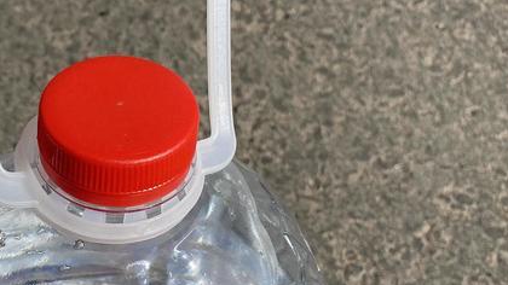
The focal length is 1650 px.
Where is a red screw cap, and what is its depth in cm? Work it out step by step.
Position in the image: (117, 131)
Edges: (39, 131), (197, 131)
Apparent size = 197 - 39 = 158 px
Physical size ~ 4.9 cm
Depth = focal length * physical size / apparent size = 1650 * 4.9 / 158 = 51.2 cm
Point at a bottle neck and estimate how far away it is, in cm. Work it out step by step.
Position in the image: (104, 216)
Edges: (17, 168), (179, 221)
Apparent size = sqrt((179 - 17)**2 + (221 - 168)**2) = 170 px
Physical size ~ 5.4 cm
Depth = focal length * physical size / apparent size = 1650 * 5.4 / 170 = 52.4 cm
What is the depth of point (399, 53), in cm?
92.6
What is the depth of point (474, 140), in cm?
88.6
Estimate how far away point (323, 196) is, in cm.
85.7
